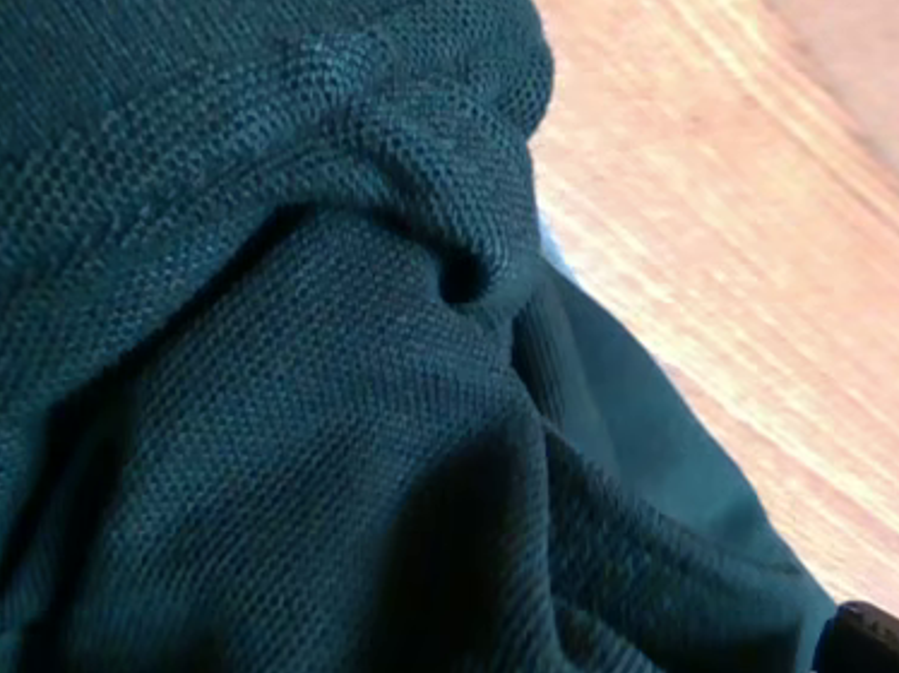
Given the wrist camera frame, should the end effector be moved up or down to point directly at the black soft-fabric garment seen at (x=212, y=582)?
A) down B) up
B
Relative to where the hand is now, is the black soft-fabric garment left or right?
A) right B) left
B
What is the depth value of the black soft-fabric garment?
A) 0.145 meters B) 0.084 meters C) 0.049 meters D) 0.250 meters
B
